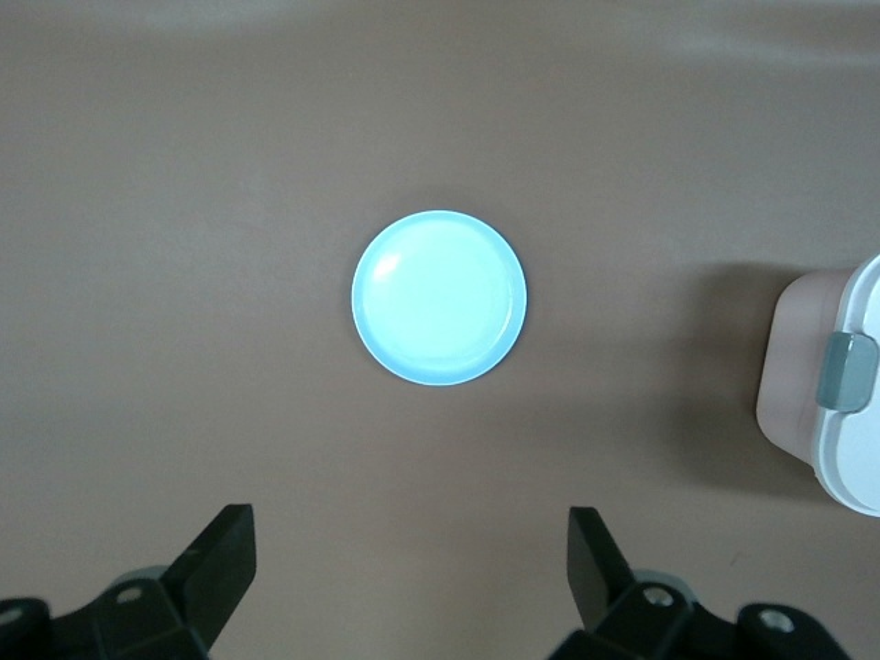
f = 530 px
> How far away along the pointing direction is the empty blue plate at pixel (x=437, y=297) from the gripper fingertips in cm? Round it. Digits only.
42
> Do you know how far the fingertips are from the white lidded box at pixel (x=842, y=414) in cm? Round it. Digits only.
44
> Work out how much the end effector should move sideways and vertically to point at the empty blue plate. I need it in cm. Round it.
0 to the right and 7 up
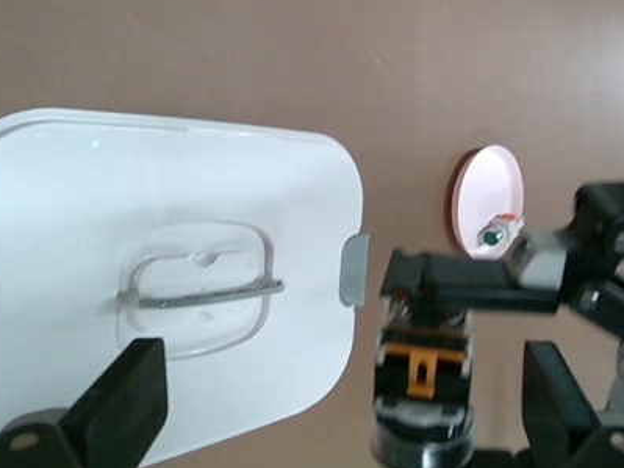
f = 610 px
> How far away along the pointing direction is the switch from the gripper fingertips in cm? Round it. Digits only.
11
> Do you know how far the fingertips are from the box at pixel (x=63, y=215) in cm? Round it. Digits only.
27
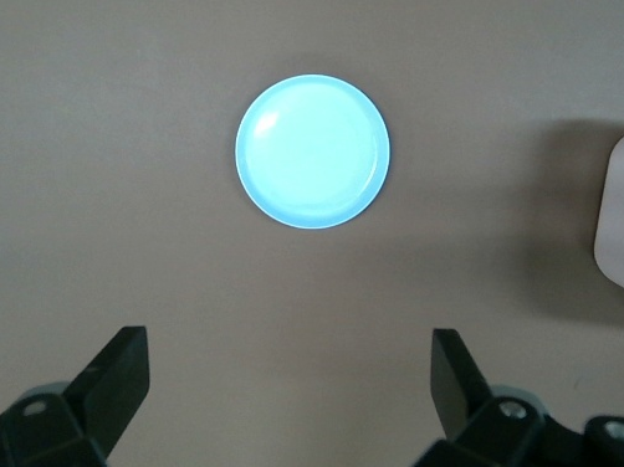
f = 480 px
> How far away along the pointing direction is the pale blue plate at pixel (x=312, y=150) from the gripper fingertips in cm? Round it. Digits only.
44
